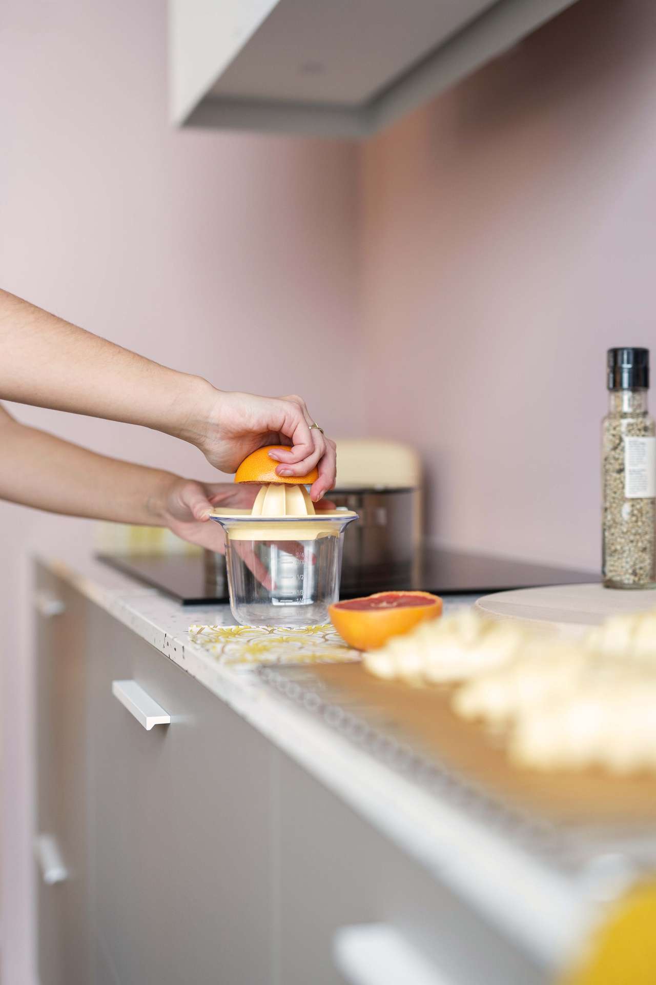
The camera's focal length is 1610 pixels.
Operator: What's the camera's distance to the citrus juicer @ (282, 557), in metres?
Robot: 1.315
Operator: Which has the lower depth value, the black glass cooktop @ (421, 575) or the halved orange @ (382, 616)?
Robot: halved orange
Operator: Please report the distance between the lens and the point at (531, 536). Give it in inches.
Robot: 75.2
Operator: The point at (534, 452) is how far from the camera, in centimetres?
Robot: 189.6
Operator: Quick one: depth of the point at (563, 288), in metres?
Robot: 1.819
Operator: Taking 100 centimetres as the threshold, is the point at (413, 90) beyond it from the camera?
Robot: Yes
